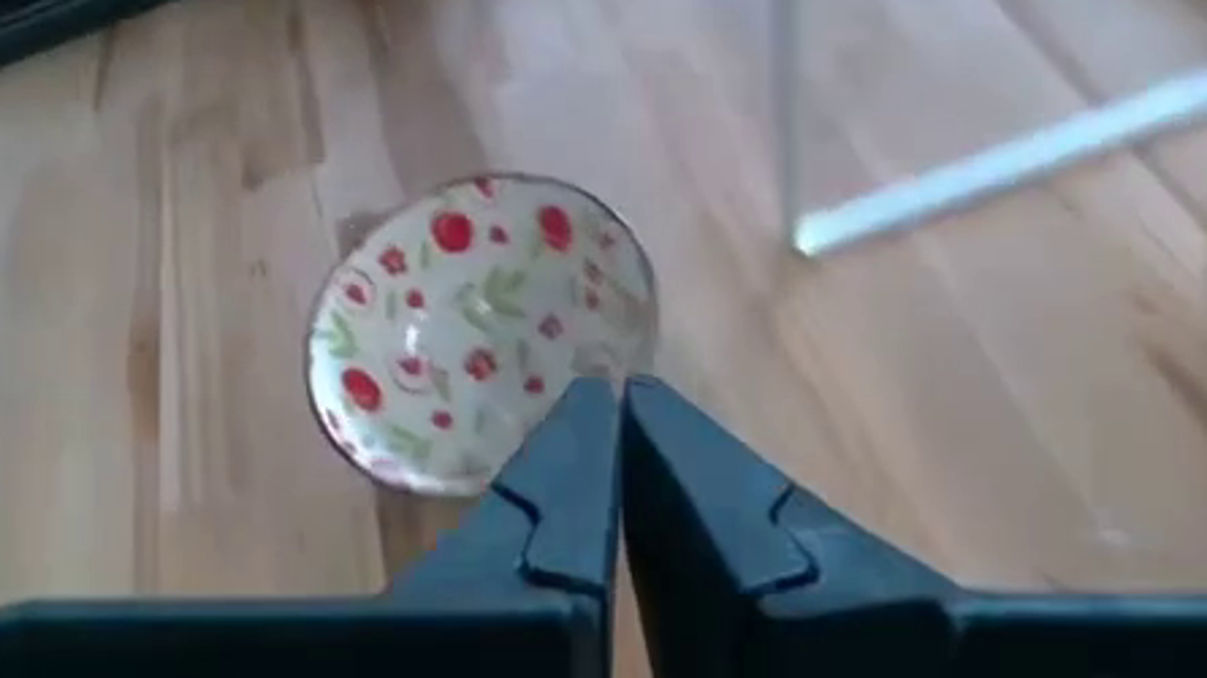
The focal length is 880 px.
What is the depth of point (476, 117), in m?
0.422
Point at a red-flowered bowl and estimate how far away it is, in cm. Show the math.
Pixel: (489, 296)
Edges: (330, 434), (614, 217)
Size in pixels = sqrt((614 - 330)^2 + (434 - 217)^2) = 357 px
Real size ≈ 12.2 cm
Depth = focal length * real size / size in pixels = 880 * 12.2 / 357 = 30.1 cm
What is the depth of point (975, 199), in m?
0.334
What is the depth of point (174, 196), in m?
0.442
